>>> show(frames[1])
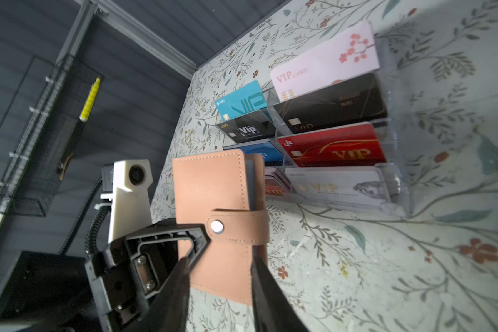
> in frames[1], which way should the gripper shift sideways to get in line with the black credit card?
right
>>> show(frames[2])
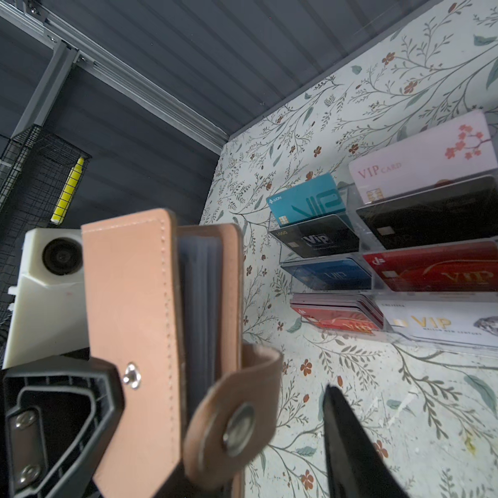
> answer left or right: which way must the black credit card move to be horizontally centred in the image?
left
